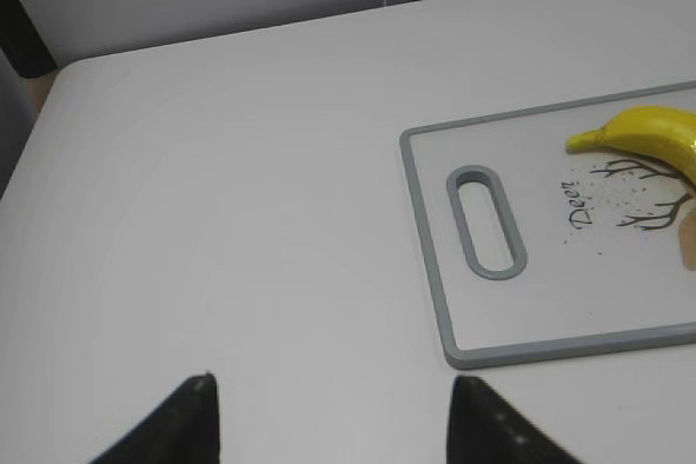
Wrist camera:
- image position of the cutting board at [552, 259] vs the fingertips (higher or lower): higher
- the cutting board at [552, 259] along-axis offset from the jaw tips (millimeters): 272
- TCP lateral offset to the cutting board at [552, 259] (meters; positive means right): 0.153
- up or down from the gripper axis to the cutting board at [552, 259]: down
